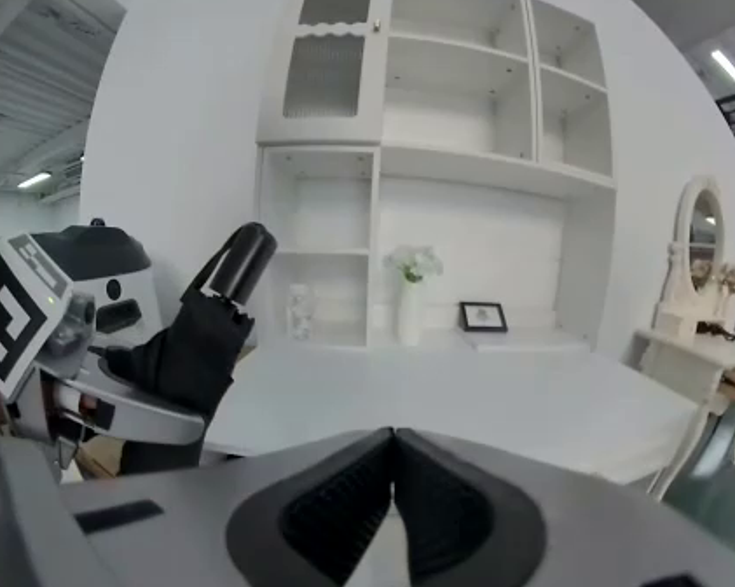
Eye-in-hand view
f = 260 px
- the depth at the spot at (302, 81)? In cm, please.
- 53.5 cm
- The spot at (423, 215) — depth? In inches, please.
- 31.9 in
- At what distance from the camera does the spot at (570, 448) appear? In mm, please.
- 275 mm
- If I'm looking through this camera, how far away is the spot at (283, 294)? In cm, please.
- 73.1 cm
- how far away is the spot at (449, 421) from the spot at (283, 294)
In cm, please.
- 55.1 cm
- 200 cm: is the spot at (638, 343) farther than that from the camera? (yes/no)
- no
